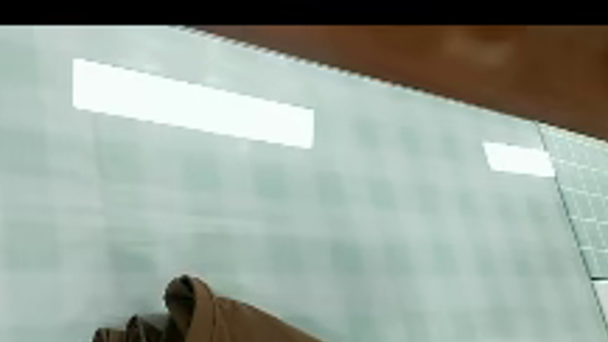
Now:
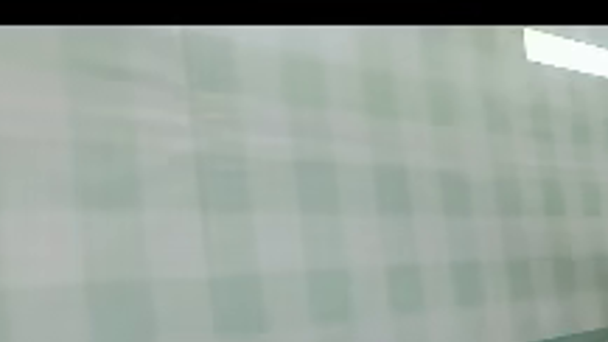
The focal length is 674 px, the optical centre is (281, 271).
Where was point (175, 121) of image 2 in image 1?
[87, 206]
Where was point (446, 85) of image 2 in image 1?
[329, 173]
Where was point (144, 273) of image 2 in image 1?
[62, 319]
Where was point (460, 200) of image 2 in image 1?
[349, 263]
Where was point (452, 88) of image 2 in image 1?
[335, 175]
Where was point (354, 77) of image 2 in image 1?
[243, 169]
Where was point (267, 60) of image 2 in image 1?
[166, 159]
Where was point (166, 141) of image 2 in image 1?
[80, 220]
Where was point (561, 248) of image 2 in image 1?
[454, 302]
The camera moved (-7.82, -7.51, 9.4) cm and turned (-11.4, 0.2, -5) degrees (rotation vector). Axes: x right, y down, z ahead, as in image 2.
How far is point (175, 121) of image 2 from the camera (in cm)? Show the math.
Match in image 1: (87, 206)
Lens distortion: small
Without the rotation = (87, 206) rotated by (11.4, -0.2, 5) degrees = (89, 48)
Disparity in x = 89 - 175 = -86 px
Pixels from centre = 89 - 281 = -192 px
Depth = (focal length * move right - pixels from centre * move ahead) / disparity = (674 * (-7.82) - (-192) * 9.4) / (-86) = (-5270.68 - (-1804.8)) / (-86) = -3465.88 / (-86) = 40.3 cm
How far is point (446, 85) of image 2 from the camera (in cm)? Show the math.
Match in image 1: (329, 173)
Lens distortion: small
Without the rotation = (329, 173) rotated by (11.4, -0.2, 5) degrees = (344, 35)
Disparity in x = 344 - 446 = -102 px
Pixels from centre = 344 - 281 = 63 px
Depth = (focal length * move right - pixels from centre * move ahead) / disparity = (674 * (-7.82) - 63 * 9.4) / (-102) = (-5270.68 - 592.2) / (-102) = -5862.88 / (-102) = 57.5 cm
